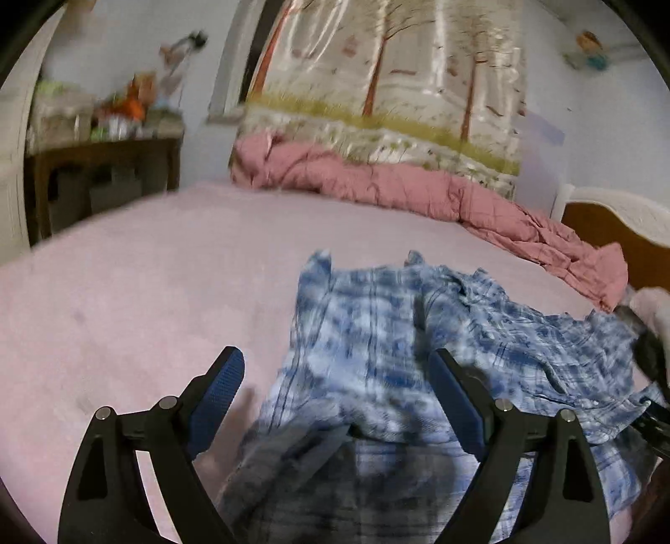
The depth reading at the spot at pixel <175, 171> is 112.4cm.
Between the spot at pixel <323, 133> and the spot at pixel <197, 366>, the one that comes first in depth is the spot at pixel <197, 366>.
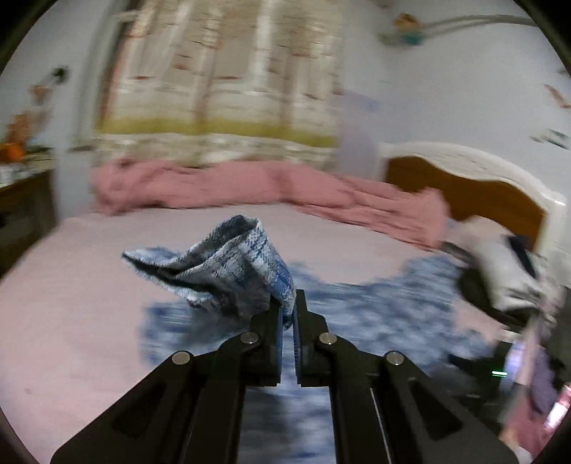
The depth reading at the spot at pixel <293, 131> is 118.8cm.
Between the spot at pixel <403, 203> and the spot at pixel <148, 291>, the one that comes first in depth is the spot at pixel <148, 291>.
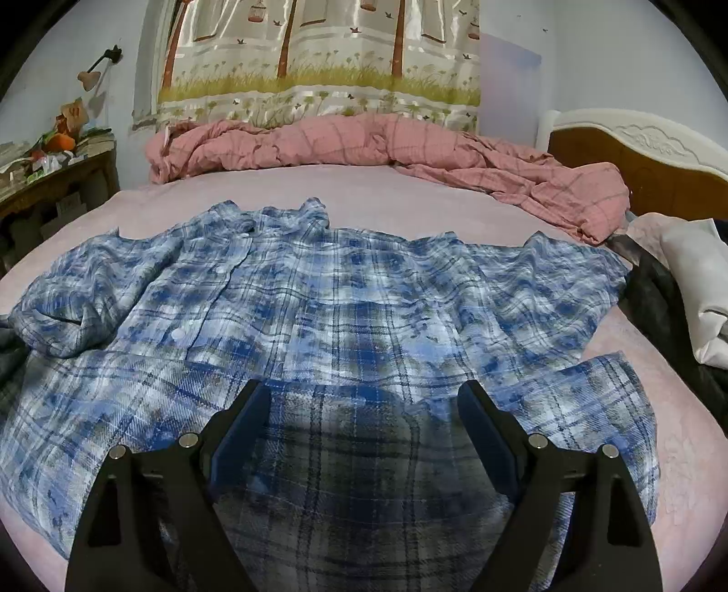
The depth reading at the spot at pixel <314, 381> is 15.2cm.
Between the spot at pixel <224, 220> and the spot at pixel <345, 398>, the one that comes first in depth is the spot at pixel <345, 398>.
